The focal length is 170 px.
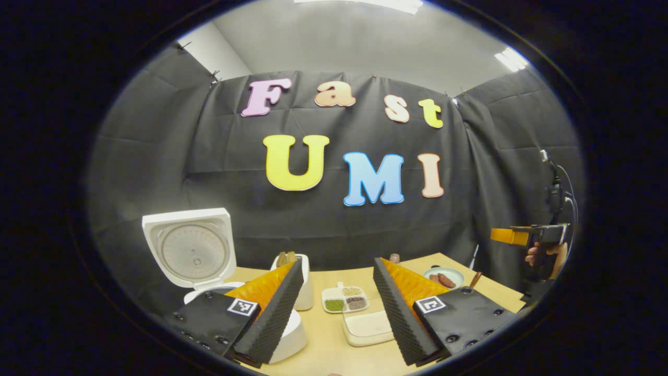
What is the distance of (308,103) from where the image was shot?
0.858m

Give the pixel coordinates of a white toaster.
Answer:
[306, 284]

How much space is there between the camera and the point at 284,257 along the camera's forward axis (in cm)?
56.9

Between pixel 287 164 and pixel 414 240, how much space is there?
35.91 inches

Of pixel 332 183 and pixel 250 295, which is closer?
pixel 250 295

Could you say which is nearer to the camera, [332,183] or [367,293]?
[367,293]

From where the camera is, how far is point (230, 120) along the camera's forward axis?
76.7 centimetres

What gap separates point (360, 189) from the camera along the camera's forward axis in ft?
2.936

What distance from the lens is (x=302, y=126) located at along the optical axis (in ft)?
2.795

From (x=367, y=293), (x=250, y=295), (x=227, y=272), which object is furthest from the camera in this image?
(x=367, y=293)

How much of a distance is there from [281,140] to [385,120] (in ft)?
2.107

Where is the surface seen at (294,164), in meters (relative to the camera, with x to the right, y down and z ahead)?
(-0.212, -0.153, 0.846)

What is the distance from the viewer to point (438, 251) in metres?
0.952

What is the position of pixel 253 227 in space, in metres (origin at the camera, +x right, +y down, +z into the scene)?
(-0.434, 0.225, 0.797)

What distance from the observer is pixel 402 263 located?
820 mm

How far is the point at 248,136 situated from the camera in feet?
2.601

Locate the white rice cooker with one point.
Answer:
(293, 334)

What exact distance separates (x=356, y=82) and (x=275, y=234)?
1.195 m

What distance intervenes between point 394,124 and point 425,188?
49.1cm
